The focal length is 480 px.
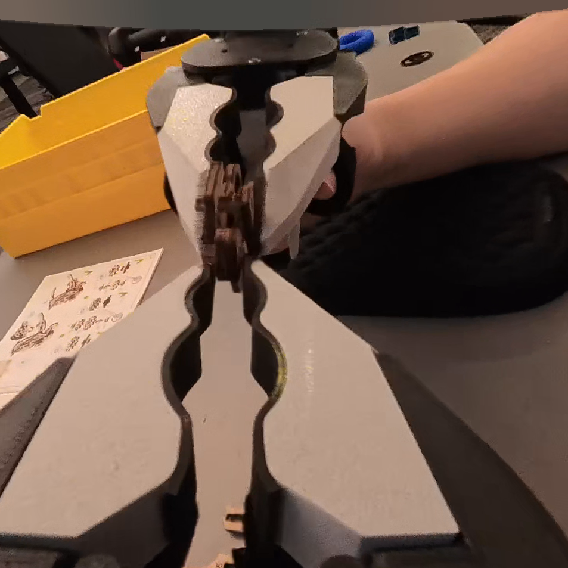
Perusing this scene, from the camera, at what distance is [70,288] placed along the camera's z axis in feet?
1.429

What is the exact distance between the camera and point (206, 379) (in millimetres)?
293

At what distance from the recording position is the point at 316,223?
35.1 centimetres

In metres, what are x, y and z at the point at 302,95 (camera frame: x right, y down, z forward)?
(0.005, -0.073, 0.193)

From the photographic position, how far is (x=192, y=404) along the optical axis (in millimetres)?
281

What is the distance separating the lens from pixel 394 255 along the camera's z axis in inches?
11.72

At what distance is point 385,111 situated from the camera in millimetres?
315

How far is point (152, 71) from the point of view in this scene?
58.8cm

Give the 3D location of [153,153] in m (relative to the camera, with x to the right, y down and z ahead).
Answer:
(-0.127, -0.123, 0.446)

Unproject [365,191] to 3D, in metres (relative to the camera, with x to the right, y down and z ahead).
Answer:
(0.049, -0.060, 0.325)

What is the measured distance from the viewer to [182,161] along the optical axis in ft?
0.526

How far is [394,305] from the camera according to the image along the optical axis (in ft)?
0.930
